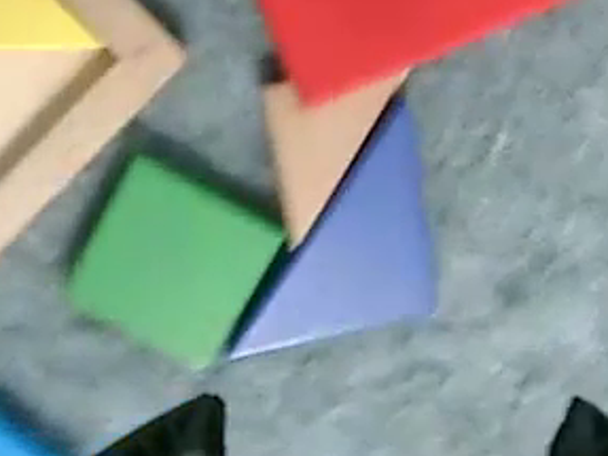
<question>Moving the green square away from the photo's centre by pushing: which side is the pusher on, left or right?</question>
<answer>Right</answer>
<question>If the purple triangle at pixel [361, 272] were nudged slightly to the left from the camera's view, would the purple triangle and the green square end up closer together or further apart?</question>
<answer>Closer together</answer>
